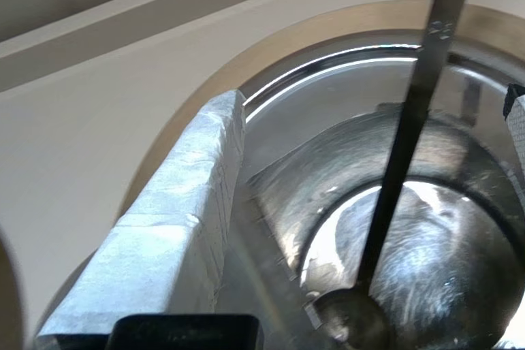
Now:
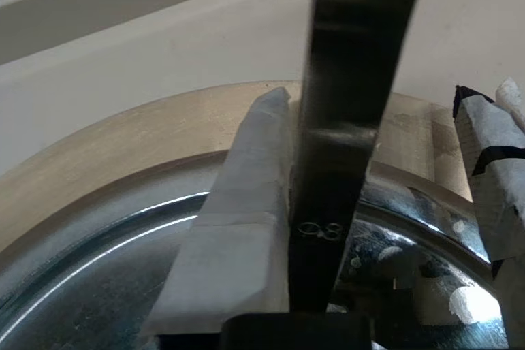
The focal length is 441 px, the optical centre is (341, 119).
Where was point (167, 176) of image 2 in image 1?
[345, 39]
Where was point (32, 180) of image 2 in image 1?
[278, 43]
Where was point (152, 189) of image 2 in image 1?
[338, 45]
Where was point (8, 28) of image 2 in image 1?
out of view
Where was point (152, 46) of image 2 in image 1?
out of view
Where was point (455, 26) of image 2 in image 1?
out of view
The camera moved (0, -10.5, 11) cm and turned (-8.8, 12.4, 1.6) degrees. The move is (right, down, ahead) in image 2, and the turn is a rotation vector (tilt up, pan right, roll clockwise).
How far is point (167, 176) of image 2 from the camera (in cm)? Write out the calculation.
In image 1: (345, 39)
Lens distortion: small
Without the rotation = (345, 39) rotated by (8.8, -12.4, -1.6) degrees = (243, -35)
Shift in y = -35 − 176 = -211 px
Pixels from centre = -35 − 119 = -154 px
Depth = (focal length × move down − pixels from centre × move ahead) / shift = (441 × (-10.5) − (-154) × 11) / (-211) = (-4630.5 − (-1694)) / (-211) = -2936.5 / (-211) = 13.9 cm
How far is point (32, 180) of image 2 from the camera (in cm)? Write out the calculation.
In image 1: (278, 43)
Lens distortion: small
Without the rotation = (278, 43) rotated by (8.8, -12.4, -1.6) degrees = (167, -33)
Shift in y = -33 − 180 = -213 px
Pixels from centre = -33 − 119 = -152 px
Depth = (focal length × move down − pixels from centre × move ahead) / shift = (441 × (-10.5) − (-152) × 11) / (-213) = (-4630.5 − (-1672)) / (-213) = -2958.5 / (-213) = 13.9 cm
